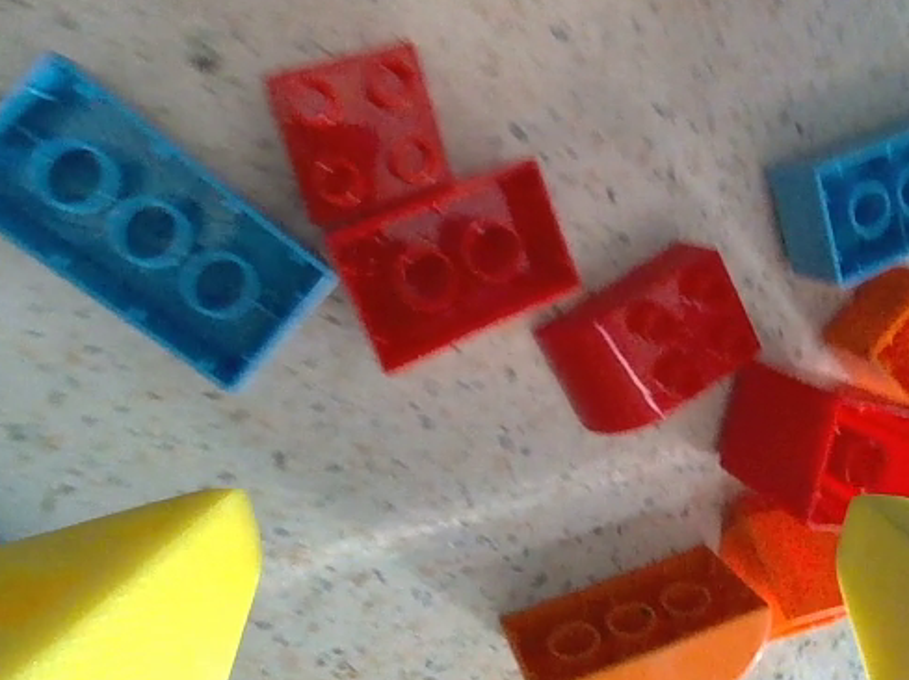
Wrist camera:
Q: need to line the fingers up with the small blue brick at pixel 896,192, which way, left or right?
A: right
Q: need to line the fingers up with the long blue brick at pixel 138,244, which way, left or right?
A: left
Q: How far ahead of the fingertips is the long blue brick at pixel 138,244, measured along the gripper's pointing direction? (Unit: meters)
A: About 0.055 m.
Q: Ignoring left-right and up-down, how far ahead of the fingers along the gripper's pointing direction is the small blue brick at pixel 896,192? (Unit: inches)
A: Roughly 4.4 in.
